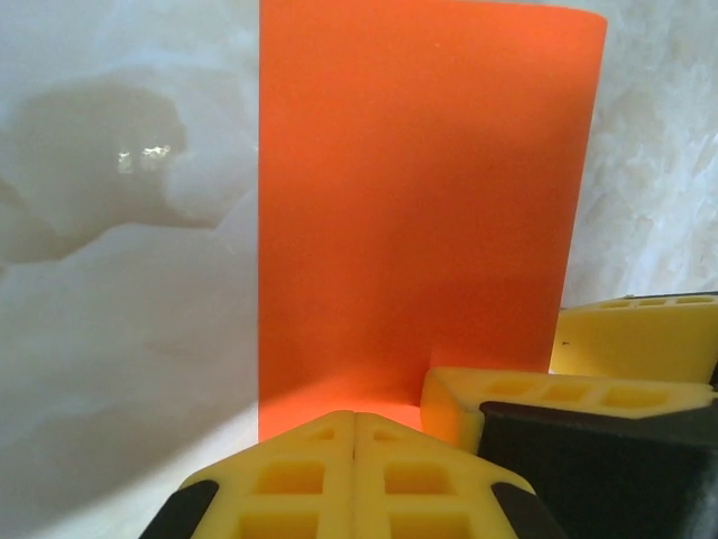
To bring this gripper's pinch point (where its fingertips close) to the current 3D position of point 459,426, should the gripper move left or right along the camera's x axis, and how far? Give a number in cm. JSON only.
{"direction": "right", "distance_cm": 2.0}

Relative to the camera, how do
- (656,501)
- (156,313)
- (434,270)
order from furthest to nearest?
(434,270), (156,313), (656,501)

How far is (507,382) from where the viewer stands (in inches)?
3.72

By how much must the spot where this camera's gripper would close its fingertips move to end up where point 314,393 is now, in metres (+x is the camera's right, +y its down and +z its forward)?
(-0.010, -0.005, 0.015)

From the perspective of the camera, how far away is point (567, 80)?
0.14 meters

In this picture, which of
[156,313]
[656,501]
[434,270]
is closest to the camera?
[656,501]

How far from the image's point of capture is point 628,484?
0.210ft

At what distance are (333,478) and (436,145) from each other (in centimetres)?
8.4

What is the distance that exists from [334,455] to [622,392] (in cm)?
5.4

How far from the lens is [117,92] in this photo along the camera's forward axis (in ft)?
0.23

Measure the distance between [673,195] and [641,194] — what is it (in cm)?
3.5

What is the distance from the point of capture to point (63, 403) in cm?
7.8

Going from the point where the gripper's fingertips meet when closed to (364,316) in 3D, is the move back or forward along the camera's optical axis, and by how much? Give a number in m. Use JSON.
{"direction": "forward", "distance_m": 0.019}

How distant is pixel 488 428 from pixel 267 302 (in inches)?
2.02

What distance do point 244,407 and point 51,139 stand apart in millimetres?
64

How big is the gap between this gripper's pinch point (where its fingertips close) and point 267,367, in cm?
2.5

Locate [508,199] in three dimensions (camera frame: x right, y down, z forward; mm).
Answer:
(47, -22, 133)

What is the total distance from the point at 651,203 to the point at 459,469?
7.30 inches

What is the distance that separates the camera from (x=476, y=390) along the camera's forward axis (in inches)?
3.64

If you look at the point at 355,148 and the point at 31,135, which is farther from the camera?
the point at 355,148

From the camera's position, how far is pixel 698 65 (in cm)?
19.1

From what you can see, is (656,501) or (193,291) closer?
(656,501)

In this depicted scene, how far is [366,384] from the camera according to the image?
0.12 m

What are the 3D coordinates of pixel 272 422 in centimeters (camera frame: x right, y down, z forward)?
(-1.9, 3.5, 10.4)

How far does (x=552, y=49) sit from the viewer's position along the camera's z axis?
0.428 ft

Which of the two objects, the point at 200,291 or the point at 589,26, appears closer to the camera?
the point at 200,291

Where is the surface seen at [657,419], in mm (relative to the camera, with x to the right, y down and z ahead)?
(48, 23, 68)
